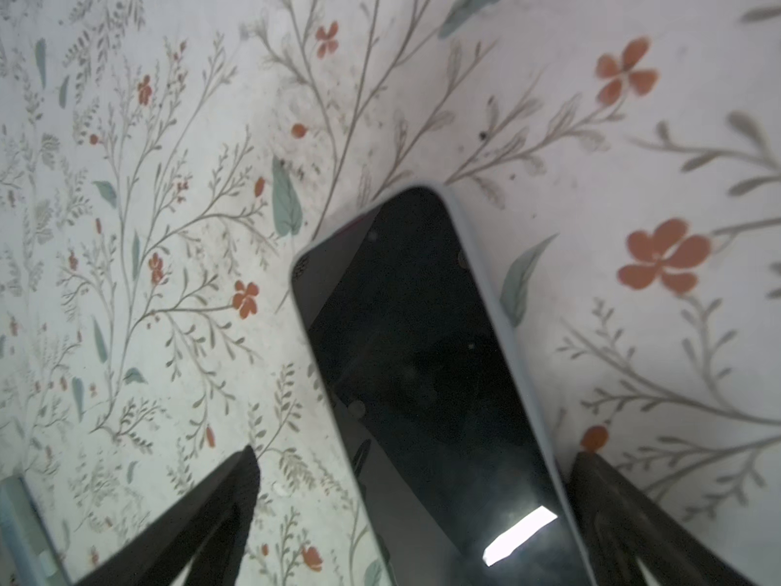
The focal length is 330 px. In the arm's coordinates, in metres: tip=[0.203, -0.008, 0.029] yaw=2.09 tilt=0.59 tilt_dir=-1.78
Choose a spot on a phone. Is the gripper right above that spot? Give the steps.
Phone: at (407, 356)
Going straight down, the gripper lands at: (437, 441)
Offset right in the picture ~ -0.012 m
Offset up in the picture ~ 0.026 m
Picture right, in the arm's axes = (cos(yaw), sin(yaw)) = (cos(2.09), sin(2.09)) = (-0.496, 0.868)
Picture up, in the arm's axes = (-sin(yaw), cos(yaw)) = (-0.868, -0.496)
Move = offset right * picture right + offset up * picture up = -0.012 * (-0.496, 0.868) + 0.026 * (-0.868, -0.496) = (-0.017, -0.023) m
New position = tip + move = (0.203, -0.008) + (-0.017, -0.023) = (0.186, -0.031) m
Length of the move = sqrt((-0.017)**2 + (-0.023)**2) = 0.029 m
Lined up (within 0.02 m)? 0.029 >= 0.02, so no
